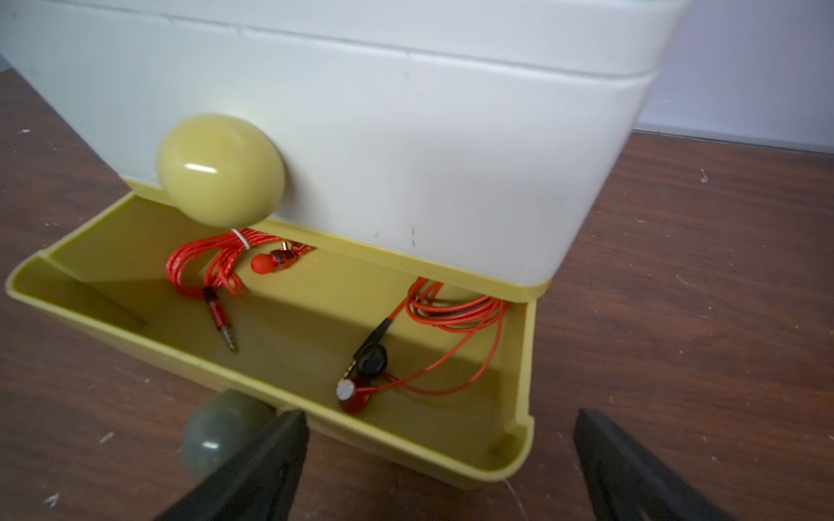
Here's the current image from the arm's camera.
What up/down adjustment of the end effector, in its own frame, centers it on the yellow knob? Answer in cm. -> Up by 7.6 centimetres
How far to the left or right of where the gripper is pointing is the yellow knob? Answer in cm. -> Left by 5.8 centimetres
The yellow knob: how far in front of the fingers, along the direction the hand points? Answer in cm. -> 1.8 centimetres
